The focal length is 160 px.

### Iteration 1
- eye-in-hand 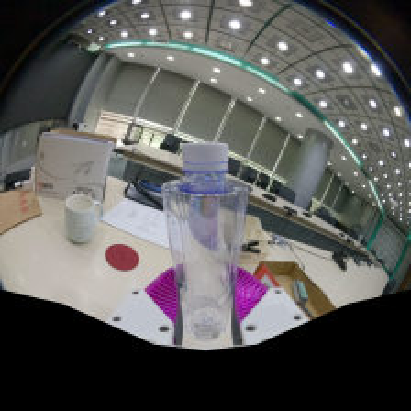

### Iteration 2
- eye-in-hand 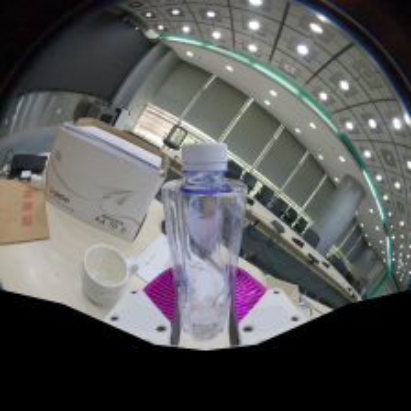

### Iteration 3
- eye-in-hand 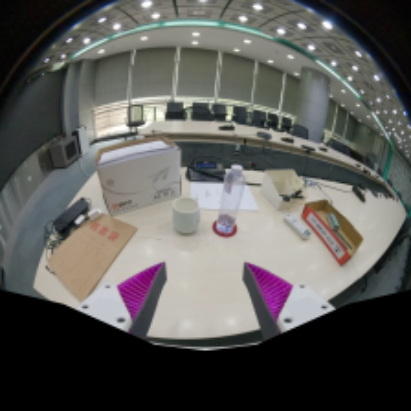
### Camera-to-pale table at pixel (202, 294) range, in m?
0.37

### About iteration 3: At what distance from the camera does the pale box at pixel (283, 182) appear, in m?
0.73

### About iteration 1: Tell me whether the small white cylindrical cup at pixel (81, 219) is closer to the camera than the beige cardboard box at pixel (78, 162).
yep

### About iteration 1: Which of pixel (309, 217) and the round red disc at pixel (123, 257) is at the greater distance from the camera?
pixel (309, 217)

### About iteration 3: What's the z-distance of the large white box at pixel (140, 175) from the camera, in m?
0.53

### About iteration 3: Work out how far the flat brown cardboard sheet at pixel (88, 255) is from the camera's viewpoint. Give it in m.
0.40

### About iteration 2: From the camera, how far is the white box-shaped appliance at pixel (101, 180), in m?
0.30

